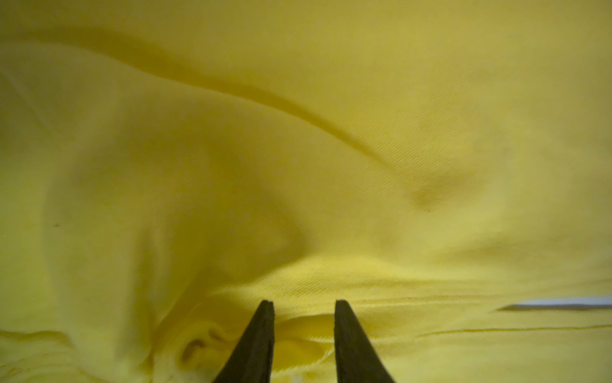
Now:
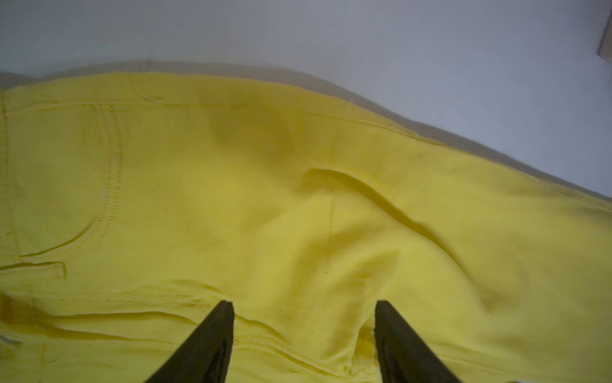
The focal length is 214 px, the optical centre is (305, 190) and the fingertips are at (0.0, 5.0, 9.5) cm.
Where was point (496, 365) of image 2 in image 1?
[468, 293]
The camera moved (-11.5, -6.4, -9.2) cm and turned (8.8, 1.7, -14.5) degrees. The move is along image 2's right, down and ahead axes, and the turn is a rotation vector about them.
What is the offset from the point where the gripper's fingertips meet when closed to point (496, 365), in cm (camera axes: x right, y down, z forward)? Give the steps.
Same point in image 1: (468, 293)
Lens distortion: small
Without the rotation = (468, 293) rotated by (-8.8, -1.7, 14.5) degrees = (437, 376)
Shift in x = 437 - 496 = -59 px
Pixels from centre = 437 - 305 = 132 px
Depth = (focal length * move right - pixels from centre * move ahead) / shift = (214 * (-11.5) - 132 * (-9.2)) / (-59) = (-2461 - (-1214.4)) / (-59) = -1246.6 / (-59) = 21.1 cm
Right of the camera: about 19.0 cm
Down from the camera: about 16.2 cm
From the fingertips = (right, down, depth) - fingertips = (19.0, 16.2, 21.1) - (0.0, 5.0, 9.5) = (19.0, 11.2, 11.6) cm
Between the fingers? no
